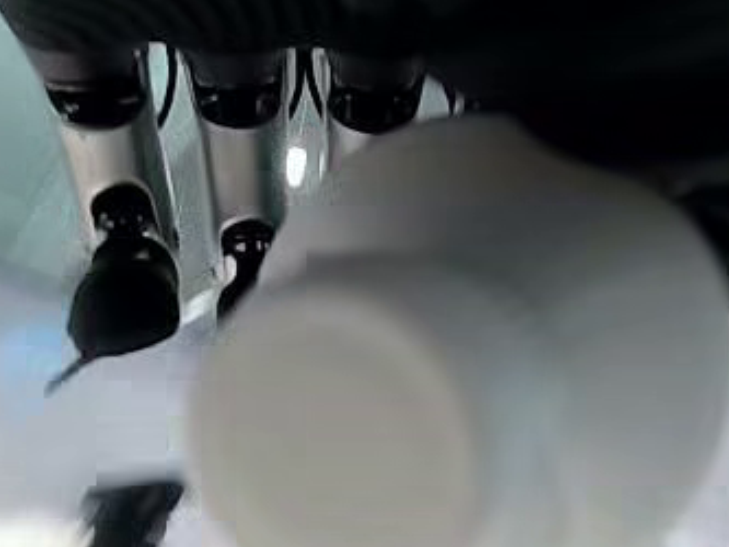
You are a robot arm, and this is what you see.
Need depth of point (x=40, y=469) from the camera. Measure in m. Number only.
0.428

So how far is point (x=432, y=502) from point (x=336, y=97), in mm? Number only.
74

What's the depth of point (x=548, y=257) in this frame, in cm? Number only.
7.2

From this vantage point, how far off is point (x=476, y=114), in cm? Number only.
7.8

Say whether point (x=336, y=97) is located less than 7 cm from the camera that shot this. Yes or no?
No

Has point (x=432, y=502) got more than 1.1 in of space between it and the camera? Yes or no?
Yes

